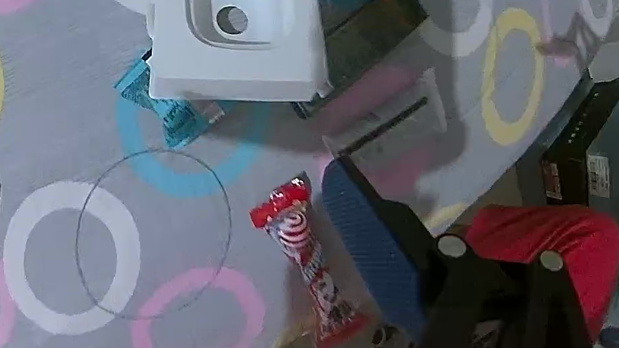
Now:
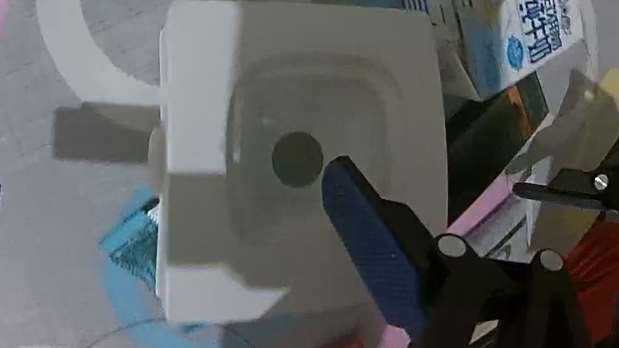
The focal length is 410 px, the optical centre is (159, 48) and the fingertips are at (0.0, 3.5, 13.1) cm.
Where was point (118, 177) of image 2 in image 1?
[129, 41]
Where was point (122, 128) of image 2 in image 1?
[133, 12]
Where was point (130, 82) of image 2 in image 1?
out of view
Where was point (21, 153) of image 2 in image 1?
[72, 29]
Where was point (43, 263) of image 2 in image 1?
[77, 104]
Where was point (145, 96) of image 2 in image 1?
out of view
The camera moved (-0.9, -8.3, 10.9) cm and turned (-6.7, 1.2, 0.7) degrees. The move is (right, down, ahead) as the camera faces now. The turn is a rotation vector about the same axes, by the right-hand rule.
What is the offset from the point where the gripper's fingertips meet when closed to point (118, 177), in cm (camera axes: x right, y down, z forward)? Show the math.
In image 1: (129, 41)
Lens distortion: small
Corrected for the turn = (129, 41) rotated by (6.7, -1.2, -0.7) degrees = (120, -7)
Shift in y = -7 - 177 = -184 px
Pixels from centre = -7 - 48 = -55 px
Depth = (focal length × move down - pixels from centre × move ahead) / shift = (410 × (-8.3) - (-55) × 10.9) / (-184) = (-3403 - (-599.5)) / (-184) = -2803.5 / (-184) = 15.2 cm
Right of the camera ≈ -1.6 cm
Down from the camera ≈ 5.0 cm
Offset = (right, down, depth) - fingertips = (-1.6, 5.0, 15.2) - (0.0, 3.5, 13.1) = (-1.6, 1.5, 2.1) cm
Would closing now pinch that exact spot? no
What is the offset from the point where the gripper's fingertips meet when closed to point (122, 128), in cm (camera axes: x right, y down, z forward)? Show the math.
In image 1: (133, 12)
Lens distortion: small
Corrected for the turn = (133, 12) rotated by (6.7, -1.2, -0.7) degrees = (123, -37)
Shift in y = -37 - 128 = -165 px
Pixels from centre = -37 - 48 = -85 px
Depth = (focal length × move down - pixels from centre × move ahead) / shift = (410 × (-8.3) - (-85) × 10.9) / (-165) = (-3403 - (-926.5)) / (-165) = -2476.5 / (-165) = 15.0 cm
Right of the camera = (x - centre x) × depth / focal length = (122 - 159) × 15.0 / 410 = -1.4 cm
Down from the camera = (y - centre y) × depth / focal length = (128 - 48) × 15.0 / 410 = 2.9 cm
Offset = (right, down, depth) - fingertips = (-1.4, 2.9, 15.0) - (0.0, 3.5, 13.1) = (-1.4, -0.6, 1.9) cm
Would closing now pinch that exact spot? no
